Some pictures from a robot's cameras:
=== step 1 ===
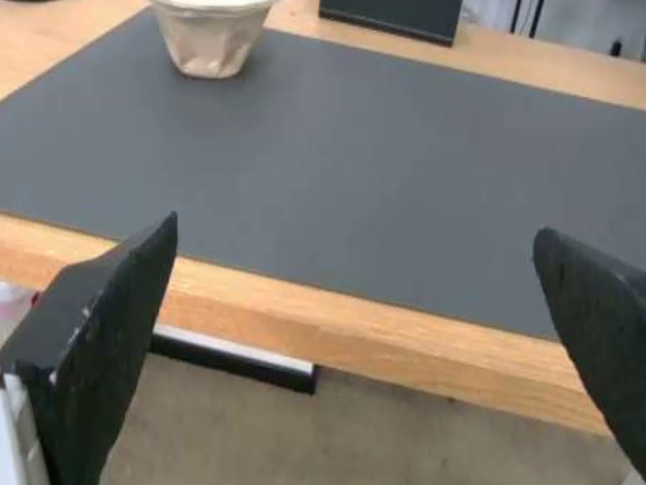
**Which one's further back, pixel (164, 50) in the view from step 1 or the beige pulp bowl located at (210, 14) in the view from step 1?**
Farther: pixel (164, 50) in the view from step 1

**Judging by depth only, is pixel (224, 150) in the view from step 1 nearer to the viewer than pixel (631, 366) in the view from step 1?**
nope

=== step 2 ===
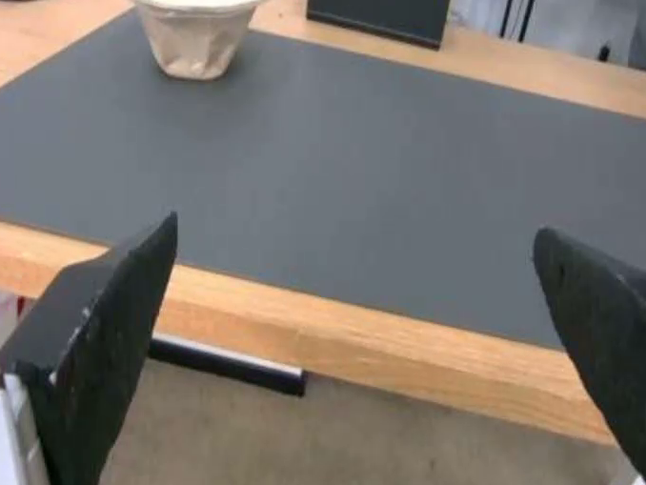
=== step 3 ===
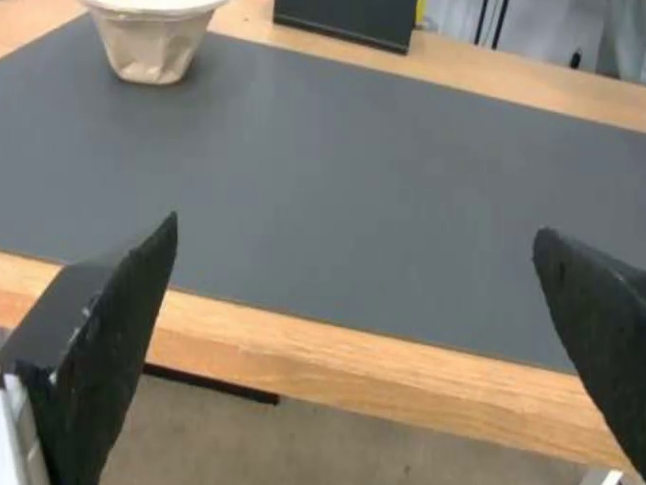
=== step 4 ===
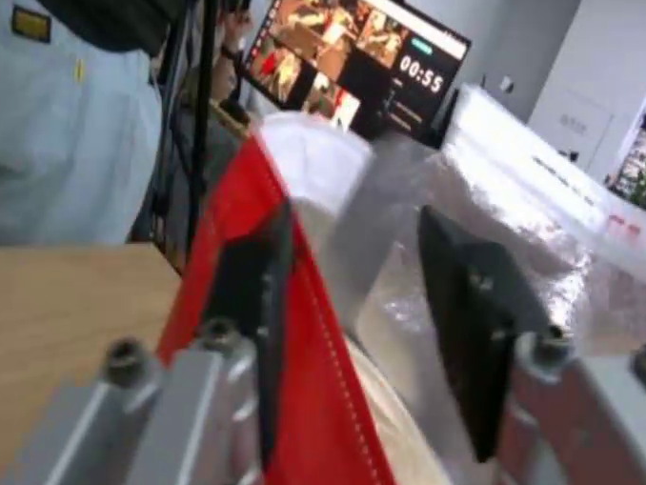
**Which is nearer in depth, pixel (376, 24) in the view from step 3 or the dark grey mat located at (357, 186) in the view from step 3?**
Going with the dark grey mat located at (357, 186) in the view from step 3.

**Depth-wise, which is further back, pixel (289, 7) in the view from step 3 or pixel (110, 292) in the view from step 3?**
Pixel (289, 7) in the view from step 3 is the farther one.

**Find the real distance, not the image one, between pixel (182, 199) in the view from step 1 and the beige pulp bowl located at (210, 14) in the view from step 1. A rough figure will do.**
It's about 136 mm.

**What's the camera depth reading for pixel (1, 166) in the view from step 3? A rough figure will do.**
About 287 mm.

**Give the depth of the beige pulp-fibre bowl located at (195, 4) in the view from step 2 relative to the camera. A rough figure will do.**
Approximately 359 mm.

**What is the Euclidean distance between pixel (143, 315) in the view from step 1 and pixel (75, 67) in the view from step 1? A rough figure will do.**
Just about 360 mm.

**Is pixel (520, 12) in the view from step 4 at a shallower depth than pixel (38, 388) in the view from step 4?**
nope

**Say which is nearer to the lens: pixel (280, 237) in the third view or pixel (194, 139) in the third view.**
Pixel (280, 237) in the third view, I think.

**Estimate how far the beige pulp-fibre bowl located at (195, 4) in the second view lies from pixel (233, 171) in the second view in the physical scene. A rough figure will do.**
Approximately 110 mm.

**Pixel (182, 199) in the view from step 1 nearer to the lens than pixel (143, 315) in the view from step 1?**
nope

